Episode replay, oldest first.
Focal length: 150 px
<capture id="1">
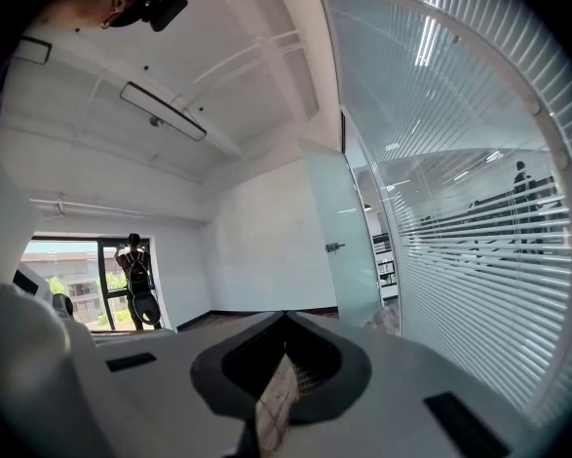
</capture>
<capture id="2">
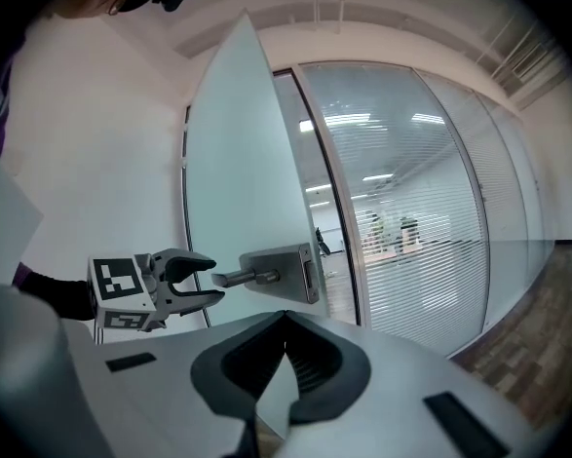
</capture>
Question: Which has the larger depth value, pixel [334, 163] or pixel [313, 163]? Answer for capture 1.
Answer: pixel [334, 163]

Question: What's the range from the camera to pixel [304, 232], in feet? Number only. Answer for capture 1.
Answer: 7.3

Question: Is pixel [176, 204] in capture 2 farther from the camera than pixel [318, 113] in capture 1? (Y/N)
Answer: N

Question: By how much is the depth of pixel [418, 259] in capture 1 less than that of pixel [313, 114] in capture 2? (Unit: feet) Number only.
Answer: 0.4

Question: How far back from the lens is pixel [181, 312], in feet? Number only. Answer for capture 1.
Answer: 7.1

